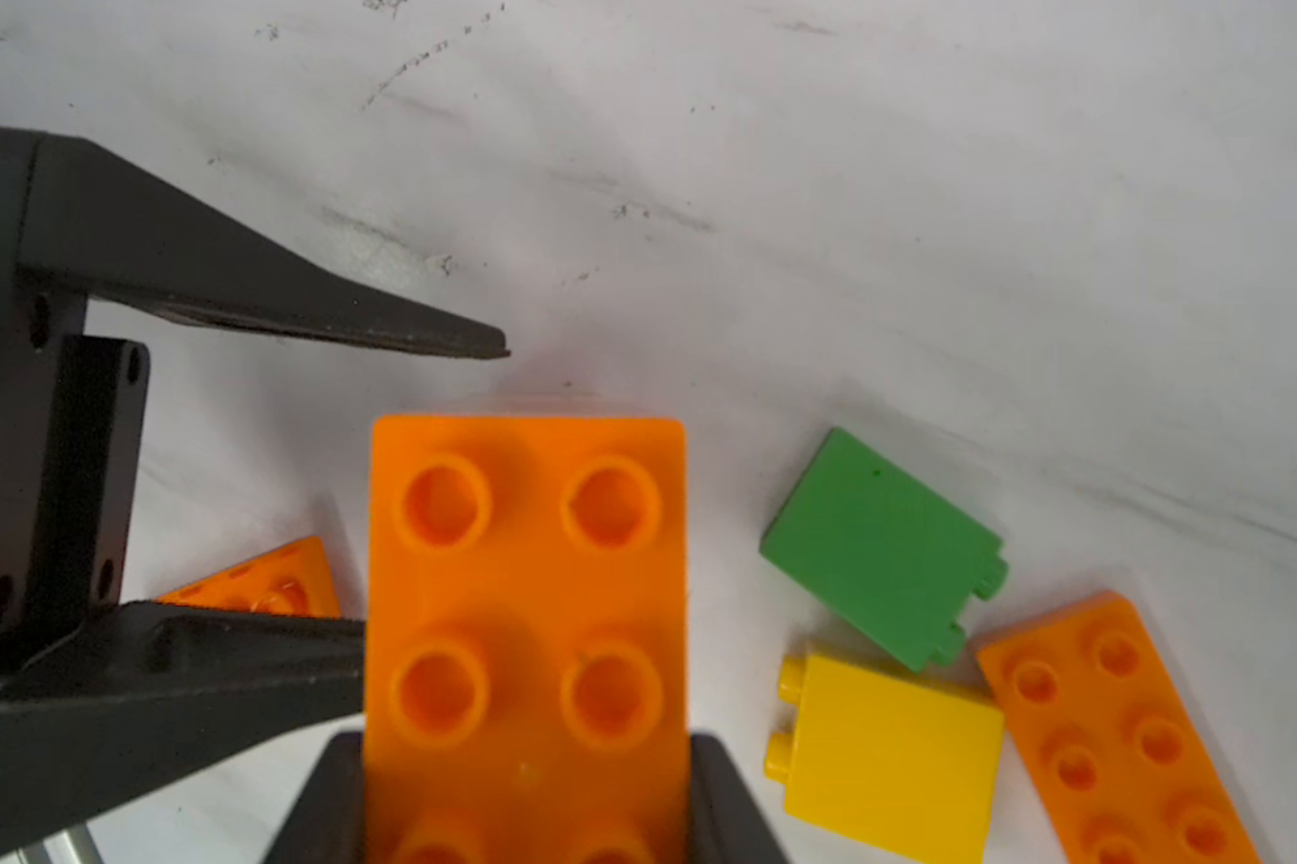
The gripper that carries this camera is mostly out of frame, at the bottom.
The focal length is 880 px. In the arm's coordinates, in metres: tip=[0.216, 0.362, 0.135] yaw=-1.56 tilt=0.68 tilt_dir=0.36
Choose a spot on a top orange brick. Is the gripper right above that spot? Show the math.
Top orange brick: pixel (527, 582)
Going straight down, the gripper lands at: (527, 803)
Error right in the image ≈ 0.004 m
Error up in the image ≈ 0.024 m
Image right, in the arm's axes = (cos(yaw), sin(yaw)) = (cos(-1.56), sin(-1.56)) = (0.011, -1.000)
Image up, in the arm's axes = (-sin(yaw), cos(yaw)) = (1.000, 0.011)
Move = error right × image right + error up × image up = 0.004 × (0.011, -1.000) + 0.024 × (1.000, 0.011) = (0.024, -0.004) m
New position = tip + move = (0.216, 0.362) + (0.024, -0.004) = (0.240, 0.358) m
Distance to move = √(0.024² + (-0.004)²) = 0.024 m
Lined up (within 0.02 m)? 0.024 ≥ 0.02, so no
